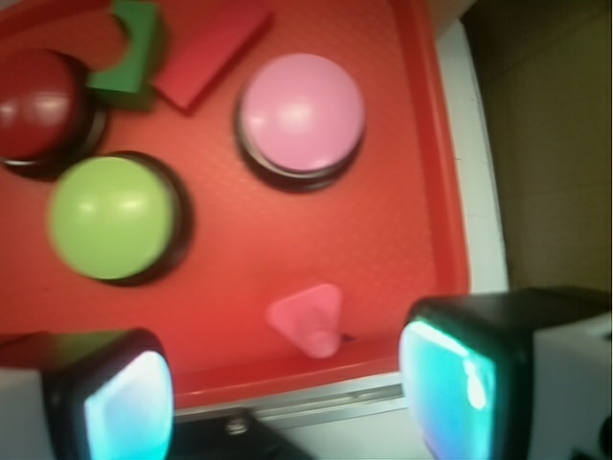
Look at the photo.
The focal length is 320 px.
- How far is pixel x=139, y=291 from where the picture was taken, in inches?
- 8.6 inches.
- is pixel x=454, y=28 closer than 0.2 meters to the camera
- No.
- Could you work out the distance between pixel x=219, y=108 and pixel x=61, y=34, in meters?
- 0.134 meters.
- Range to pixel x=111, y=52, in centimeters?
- 21.7 centimeters.
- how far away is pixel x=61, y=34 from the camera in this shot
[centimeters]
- 21.3 centimeters.
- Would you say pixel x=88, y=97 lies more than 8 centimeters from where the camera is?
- Yes.
